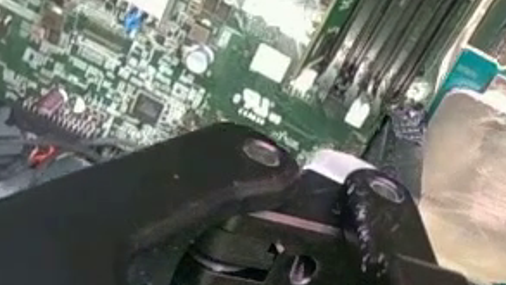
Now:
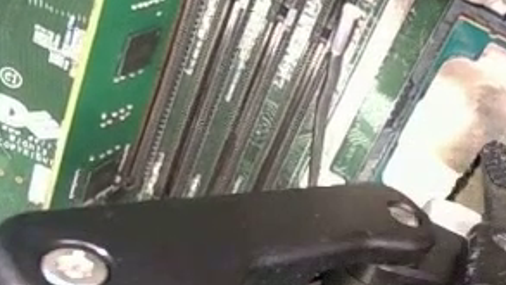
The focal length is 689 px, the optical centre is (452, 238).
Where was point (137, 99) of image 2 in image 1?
out of view
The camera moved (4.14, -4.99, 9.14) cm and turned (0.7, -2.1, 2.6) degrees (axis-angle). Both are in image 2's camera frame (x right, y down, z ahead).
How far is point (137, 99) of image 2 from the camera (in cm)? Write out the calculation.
In image 1: out of view, so can't triangulate
Estimated depth ~ 15.4 cm
